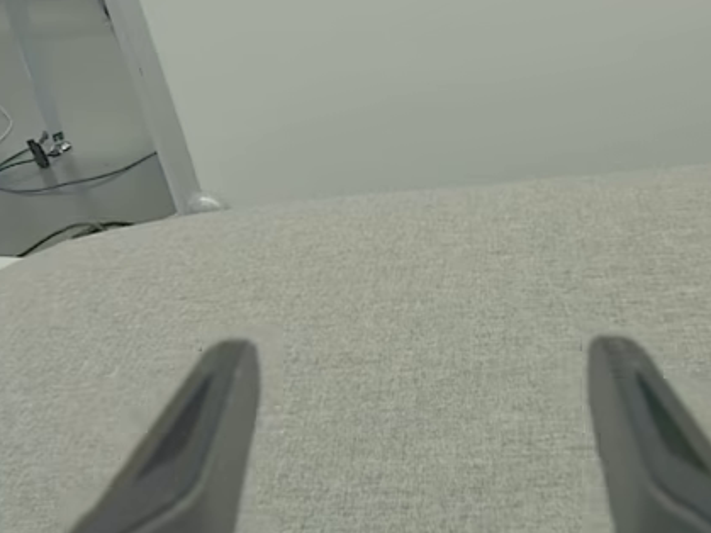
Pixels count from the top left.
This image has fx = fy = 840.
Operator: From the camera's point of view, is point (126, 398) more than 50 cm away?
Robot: No
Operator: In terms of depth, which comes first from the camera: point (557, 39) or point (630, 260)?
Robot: Point (630, 260)
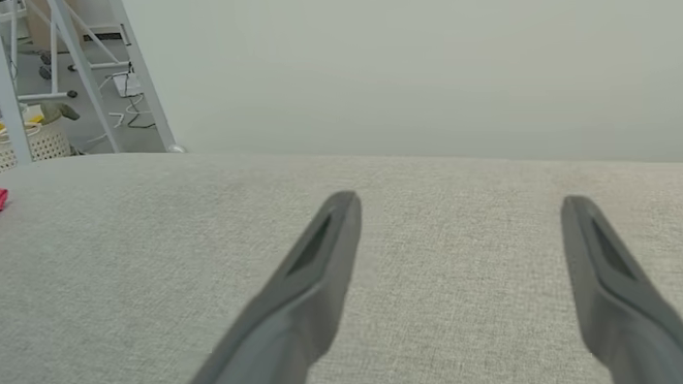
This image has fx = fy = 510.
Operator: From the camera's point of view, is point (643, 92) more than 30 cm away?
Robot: Yes
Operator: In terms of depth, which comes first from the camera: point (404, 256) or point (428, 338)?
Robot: Point (428, 338)
